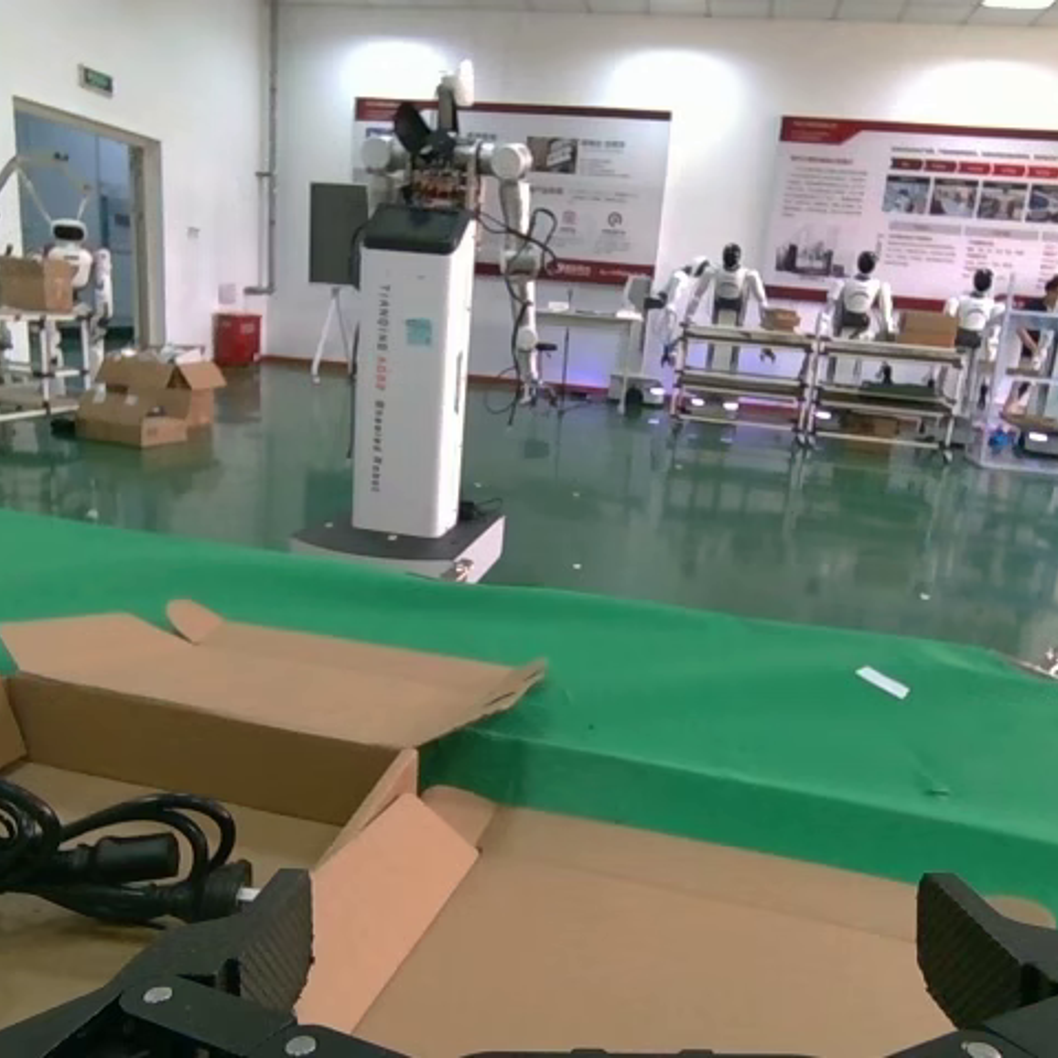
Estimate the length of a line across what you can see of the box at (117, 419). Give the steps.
True size ≈ 56.8 cm
Opposite edges: (75, 417), (185, 423)
Apparent size = √((185 - 75)² + (423 - 417)²) = 110 px
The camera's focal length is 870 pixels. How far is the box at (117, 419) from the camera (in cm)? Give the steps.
Depth = focal length × true size / apparent size = 870 × 56.8 / 110 = 449.2 cm
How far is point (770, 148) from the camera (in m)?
6.037
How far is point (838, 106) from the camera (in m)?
5.897
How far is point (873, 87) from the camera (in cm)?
582.8
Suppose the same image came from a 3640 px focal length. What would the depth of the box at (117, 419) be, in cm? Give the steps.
Depth = focal length × true size / apparent size = 3640 × 56.8 / 110 = 1879.6 cm
